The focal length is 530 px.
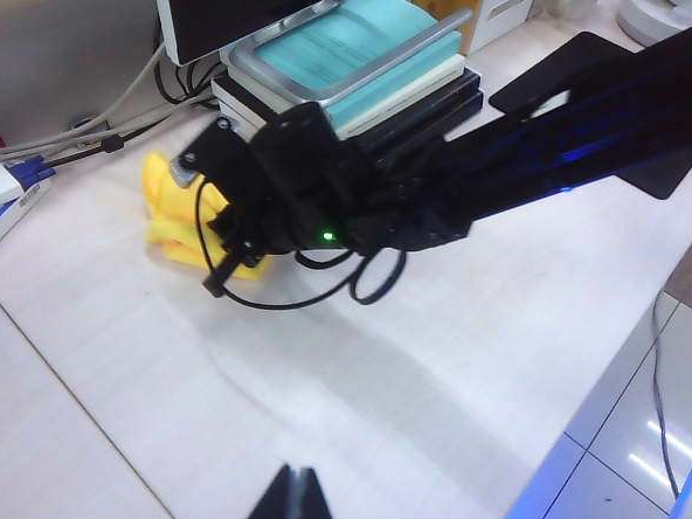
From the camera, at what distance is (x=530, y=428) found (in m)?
0.464

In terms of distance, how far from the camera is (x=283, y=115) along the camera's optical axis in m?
0.378

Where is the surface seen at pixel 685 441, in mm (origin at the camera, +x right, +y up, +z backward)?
(811, -434, -1264)

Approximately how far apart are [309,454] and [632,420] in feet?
3.751

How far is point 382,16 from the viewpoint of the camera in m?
0.691

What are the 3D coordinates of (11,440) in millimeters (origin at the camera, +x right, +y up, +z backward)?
(-263, -142, -419)

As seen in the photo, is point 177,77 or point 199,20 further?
point 177,77

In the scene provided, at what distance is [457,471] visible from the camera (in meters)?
0.435

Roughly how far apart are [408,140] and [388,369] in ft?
0.996

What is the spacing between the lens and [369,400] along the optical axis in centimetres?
46.7

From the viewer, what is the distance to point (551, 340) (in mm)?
524

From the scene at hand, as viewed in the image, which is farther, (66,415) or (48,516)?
(66,415)

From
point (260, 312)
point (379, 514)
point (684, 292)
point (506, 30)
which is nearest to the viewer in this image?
point (379, 514)

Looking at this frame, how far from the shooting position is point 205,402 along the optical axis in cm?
45.3

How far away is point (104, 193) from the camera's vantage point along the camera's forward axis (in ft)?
1.941

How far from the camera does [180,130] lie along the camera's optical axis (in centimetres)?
67.0

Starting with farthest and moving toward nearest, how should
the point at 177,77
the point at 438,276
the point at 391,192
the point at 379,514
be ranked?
the point at 177,77 → the point at 438,276 → the point at 379,514 → the point at 391,192

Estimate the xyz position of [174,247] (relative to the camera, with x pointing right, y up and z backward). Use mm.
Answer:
(-173, 12, -539)

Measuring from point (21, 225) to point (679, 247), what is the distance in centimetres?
72.8

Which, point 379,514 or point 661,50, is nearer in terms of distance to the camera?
point 661,50

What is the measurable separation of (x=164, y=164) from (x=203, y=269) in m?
0.130

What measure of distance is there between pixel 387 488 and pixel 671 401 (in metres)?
1.210

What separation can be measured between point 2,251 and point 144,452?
0.265 m
